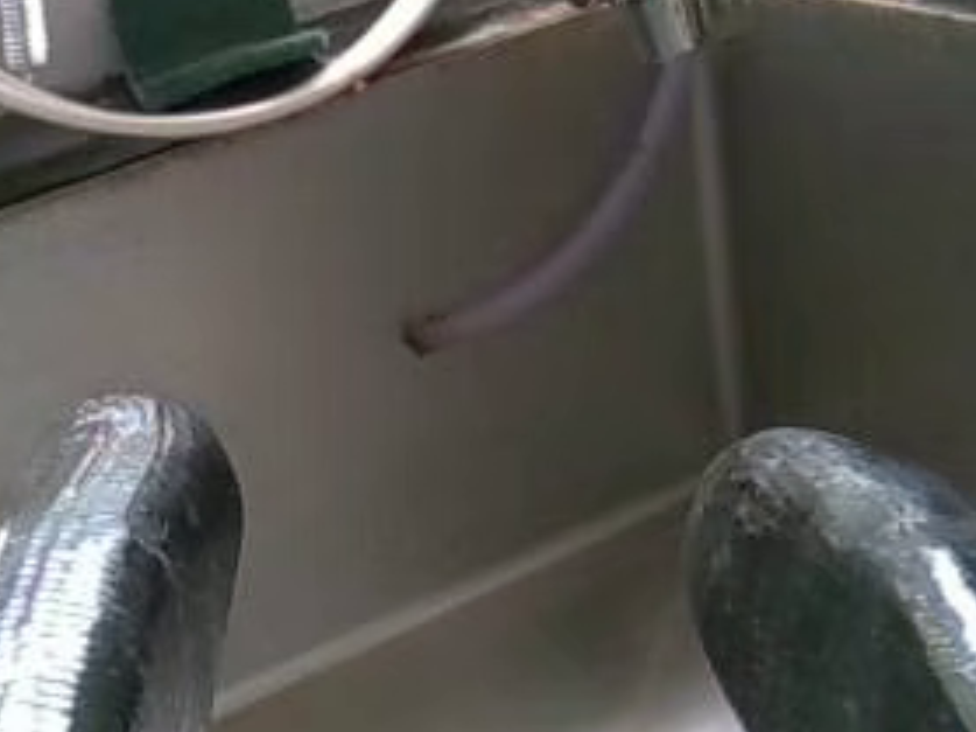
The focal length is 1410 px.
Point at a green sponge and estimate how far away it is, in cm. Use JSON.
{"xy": [208, 22], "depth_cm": 49.3}
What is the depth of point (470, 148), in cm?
51.3
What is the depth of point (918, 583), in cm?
7.2
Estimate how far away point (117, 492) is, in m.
0.078
